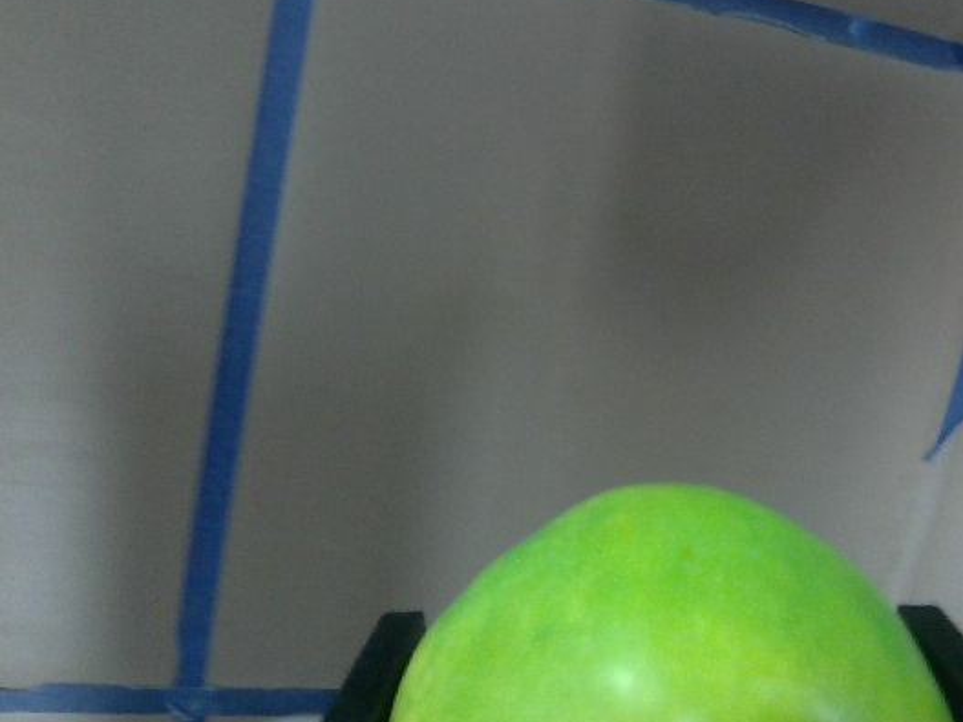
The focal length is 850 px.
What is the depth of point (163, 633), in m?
0.26
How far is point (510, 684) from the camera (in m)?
0.13
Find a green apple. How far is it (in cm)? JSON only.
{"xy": [671, 626], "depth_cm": 14.0}
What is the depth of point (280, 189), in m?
0.24
